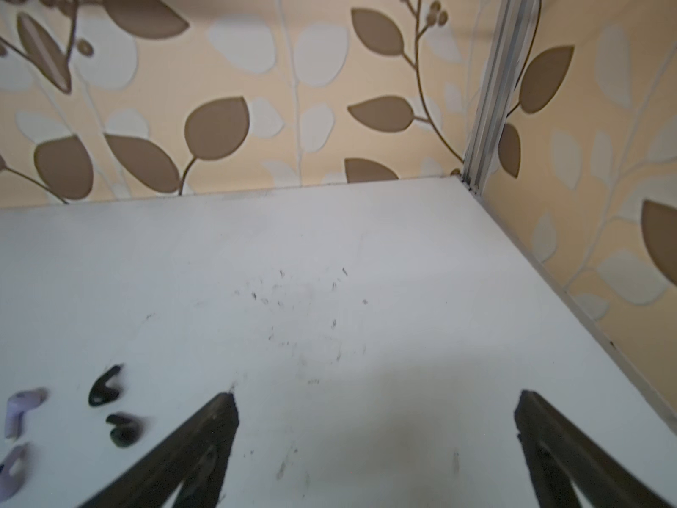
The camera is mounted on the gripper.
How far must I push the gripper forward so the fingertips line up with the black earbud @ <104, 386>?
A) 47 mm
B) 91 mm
B
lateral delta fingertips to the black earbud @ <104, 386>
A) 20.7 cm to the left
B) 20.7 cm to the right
A
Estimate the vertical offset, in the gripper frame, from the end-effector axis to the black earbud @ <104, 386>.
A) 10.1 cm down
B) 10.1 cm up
A
